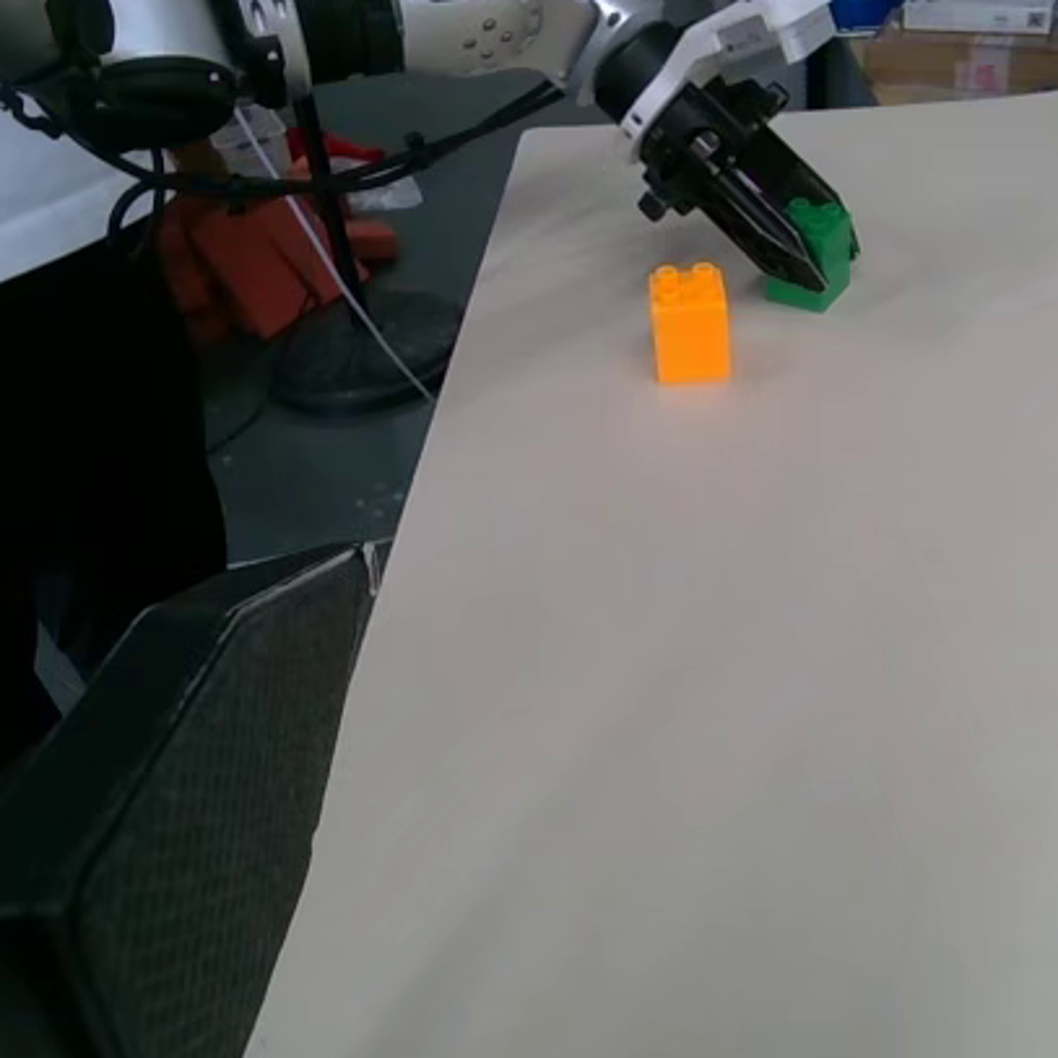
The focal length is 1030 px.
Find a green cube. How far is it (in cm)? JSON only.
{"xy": [833, 250], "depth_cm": 45.9}
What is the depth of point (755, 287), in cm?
50.4
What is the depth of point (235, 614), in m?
0.073
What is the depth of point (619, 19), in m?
0.432
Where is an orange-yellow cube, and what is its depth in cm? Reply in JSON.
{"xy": [692, 326], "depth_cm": 42.5}
